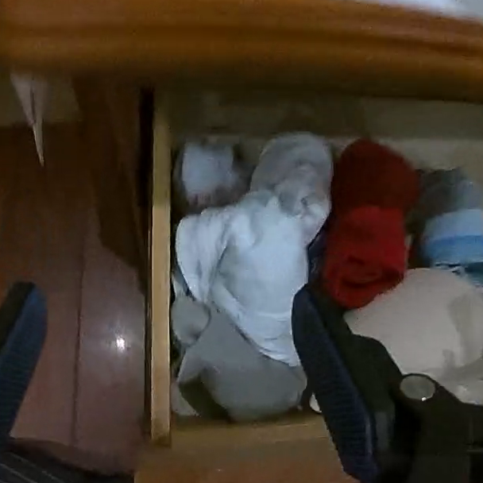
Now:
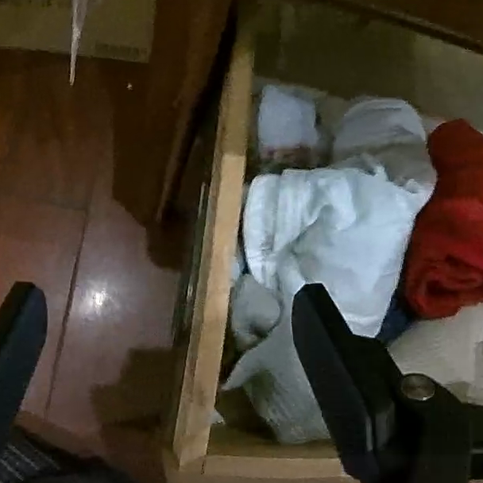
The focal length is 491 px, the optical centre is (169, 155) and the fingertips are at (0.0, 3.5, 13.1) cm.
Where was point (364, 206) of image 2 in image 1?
[258, 231]
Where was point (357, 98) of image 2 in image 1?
[274, 137]
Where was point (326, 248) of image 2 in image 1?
[236, 266]
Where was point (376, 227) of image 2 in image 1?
[271, 246]
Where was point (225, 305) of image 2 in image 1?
[167, 318]
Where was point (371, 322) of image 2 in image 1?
[282, 317]
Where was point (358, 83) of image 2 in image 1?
[285, 117]
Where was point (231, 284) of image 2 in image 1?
[170, 302]
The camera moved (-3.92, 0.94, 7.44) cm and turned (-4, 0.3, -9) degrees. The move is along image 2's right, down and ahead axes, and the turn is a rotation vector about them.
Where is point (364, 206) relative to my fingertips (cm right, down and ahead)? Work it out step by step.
Same point in image 1: (258, 231)
Lens distortion: large, but it mostly cancels out here
Corrected for the turn = (258, 231) rotated by (4, -0.3, 9) degrees = (244, 209)
Shift in x = 244 - 364 = -120 px
Pixels from centre = 244 - 169 = 75 px
Depth = (focal length * move right - pixels from centre * move ahead) / shift = (491 * (-3.92) - 75 * 7.44) / (-120) = (-1924.72 - 558) / (-120) = -2482.72 / (-120) = 20.7 cm
Right of the camera ≈ 8.7 cm
Down from the camera ≈ 2.3 cm
From the fingertips = (right, down, depth) - fingertips = (8.7, 2.3, 20.7) - (0.0, 3.5, 13.1) = (8.7, -1.2, 7.6) cm
Between the fingers? no
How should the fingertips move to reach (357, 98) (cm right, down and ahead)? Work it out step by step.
Same point in image 1: (274, 137)
Lens distortion: too large to triangulate
Depth ≈ 31.4 cm
Right of the camera ≈ 12.8 cm
Down from the camera ≈ -3.9 cm
From the fingertips = (right, down, depth) - fingertips = (12.8, -3.9, 31.4) - (0.0, 3.5, 13.1) = (12.8, -7.4, 18.3) cm
Between the fingers? no
